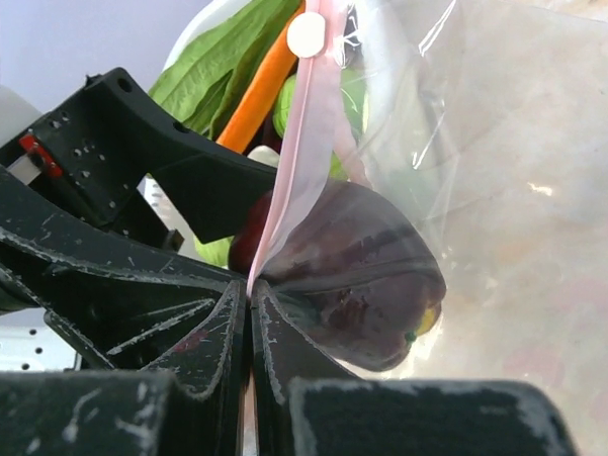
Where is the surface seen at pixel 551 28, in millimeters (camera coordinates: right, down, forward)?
(204, -165, 380)

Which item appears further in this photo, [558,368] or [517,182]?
[517,182]

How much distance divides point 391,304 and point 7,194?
144 millimetres

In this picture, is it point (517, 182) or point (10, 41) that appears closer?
point (517, 182)

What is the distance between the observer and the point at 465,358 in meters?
0.346

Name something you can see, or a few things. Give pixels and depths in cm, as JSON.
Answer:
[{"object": "zipper", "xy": [304, 154], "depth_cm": 16.4}]

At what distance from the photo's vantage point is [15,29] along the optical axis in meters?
0.591

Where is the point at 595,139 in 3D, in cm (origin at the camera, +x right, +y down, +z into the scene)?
(20.9, -6.4, 33.4)

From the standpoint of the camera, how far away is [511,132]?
376 millimetres

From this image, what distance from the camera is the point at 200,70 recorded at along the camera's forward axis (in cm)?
44.3

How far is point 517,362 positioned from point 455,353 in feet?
0.145

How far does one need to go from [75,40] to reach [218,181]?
0.607 m

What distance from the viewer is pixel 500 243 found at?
0.355 meters

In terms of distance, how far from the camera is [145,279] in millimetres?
142

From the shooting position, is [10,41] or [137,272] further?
[10,41]

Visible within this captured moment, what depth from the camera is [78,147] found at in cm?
17.5

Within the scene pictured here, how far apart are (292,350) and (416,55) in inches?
15.32

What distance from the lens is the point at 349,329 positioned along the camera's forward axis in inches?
6.62
